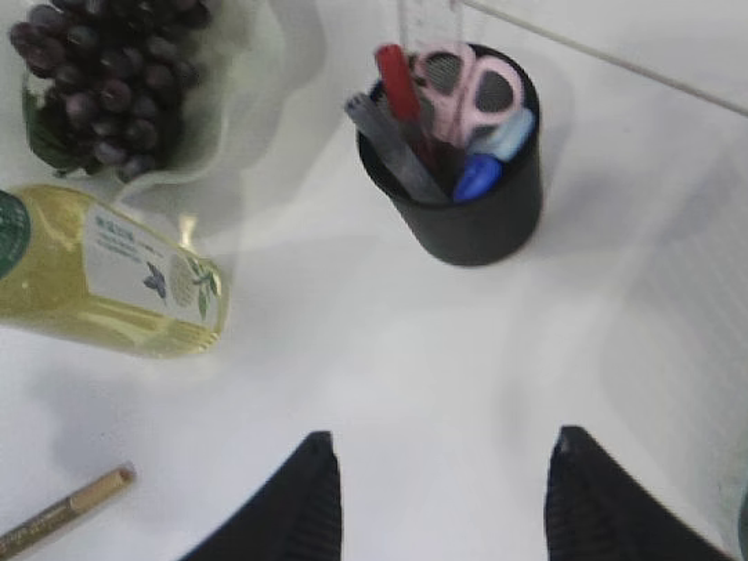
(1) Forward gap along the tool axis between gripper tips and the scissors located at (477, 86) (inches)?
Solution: 8.7 inches
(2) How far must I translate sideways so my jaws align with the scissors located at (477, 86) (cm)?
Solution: right 2.2 centimeters
